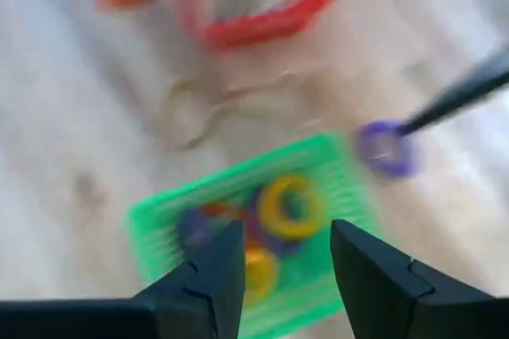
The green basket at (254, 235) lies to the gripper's left.
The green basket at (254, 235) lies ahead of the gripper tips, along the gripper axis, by 13 cm.
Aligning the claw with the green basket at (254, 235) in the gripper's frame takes 2 cm left and 8 cm down.
